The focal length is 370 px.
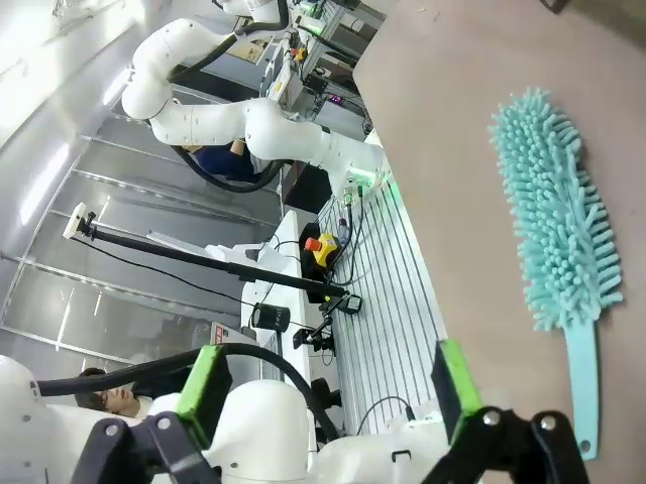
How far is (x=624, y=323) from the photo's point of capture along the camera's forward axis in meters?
0.261

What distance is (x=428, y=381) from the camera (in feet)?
2.184

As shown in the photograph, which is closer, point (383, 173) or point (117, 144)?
point (383, 173)

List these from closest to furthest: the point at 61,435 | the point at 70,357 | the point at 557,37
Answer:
the point at 61,435, the point at 557,37, the point at 70,357

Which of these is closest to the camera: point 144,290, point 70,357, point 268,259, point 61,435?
point 61,435

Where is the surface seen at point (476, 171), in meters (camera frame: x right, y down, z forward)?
(0.227, -0.114, 0.500)

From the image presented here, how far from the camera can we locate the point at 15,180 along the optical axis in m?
2.396

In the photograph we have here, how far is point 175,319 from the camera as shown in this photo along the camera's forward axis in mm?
3260

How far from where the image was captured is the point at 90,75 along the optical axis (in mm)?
3272

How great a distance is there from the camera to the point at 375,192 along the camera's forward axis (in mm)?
1009

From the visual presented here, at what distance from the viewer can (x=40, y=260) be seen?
2.723 meters

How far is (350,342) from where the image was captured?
0.944 m

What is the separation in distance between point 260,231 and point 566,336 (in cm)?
425.1

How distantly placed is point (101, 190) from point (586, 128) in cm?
422.3

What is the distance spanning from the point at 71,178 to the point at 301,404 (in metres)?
4.086

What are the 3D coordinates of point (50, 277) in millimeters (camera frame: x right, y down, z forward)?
(-2533, 271, 2732)

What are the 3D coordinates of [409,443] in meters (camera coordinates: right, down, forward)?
(0.130, 0.294, 0.489)

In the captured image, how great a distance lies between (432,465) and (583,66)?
1.957 feet

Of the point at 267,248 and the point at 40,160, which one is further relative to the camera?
the point at 40,160

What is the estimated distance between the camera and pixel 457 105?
0.568 meters

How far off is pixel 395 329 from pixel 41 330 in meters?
3.182

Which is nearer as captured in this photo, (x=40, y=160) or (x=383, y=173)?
(x=383, y=173)

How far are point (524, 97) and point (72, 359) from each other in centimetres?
345.7
